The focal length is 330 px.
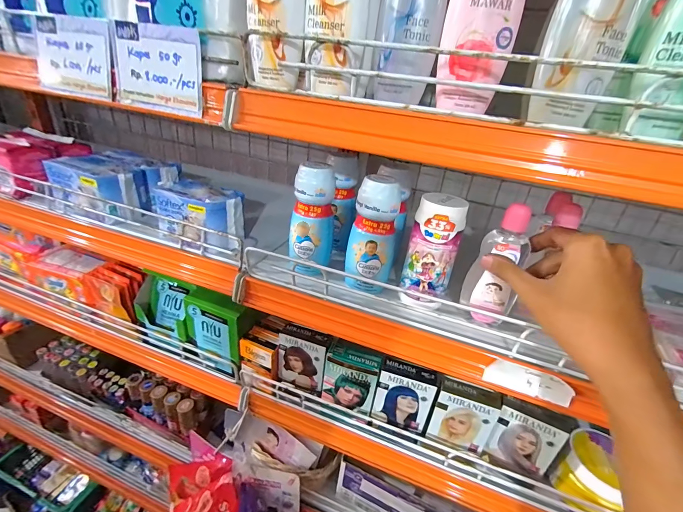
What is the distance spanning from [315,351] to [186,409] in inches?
15.69

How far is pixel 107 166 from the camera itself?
47.0 cm

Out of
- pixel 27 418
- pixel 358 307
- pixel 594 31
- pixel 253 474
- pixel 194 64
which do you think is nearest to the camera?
pixel 594 31

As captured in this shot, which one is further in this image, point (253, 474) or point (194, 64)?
point (253, 474)

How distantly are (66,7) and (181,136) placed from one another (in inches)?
18.40

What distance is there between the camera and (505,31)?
234 millimetres

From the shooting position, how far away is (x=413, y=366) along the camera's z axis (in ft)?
1.34

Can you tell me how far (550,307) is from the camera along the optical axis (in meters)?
0.25

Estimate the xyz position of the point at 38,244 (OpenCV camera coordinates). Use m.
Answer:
(-0.530, -0.020, 0.579)

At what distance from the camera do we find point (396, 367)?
407 mm

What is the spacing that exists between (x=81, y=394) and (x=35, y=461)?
61.4cm

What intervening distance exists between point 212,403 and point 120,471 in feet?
1.43

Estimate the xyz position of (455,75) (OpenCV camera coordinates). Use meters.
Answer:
(0.086, -0.136, 0.249)

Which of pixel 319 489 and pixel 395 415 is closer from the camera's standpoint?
pixel 395 415

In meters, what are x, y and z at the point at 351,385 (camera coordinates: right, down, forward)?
(0.013, 0.164, 0.420)

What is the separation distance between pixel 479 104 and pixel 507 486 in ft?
1.40

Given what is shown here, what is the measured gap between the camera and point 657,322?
36.8 cm

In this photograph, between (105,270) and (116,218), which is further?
(105,270)

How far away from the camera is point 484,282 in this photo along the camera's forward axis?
332 mm

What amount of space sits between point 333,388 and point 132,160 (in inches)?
17.73

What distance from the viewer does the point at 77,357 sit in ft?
2.54

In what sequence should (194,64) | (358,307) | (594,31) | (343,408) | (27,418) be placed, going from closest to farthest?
(594,31), (194,64), (358,307), (343,408), (27,418)

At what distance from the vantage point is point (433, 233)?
1.071 feet
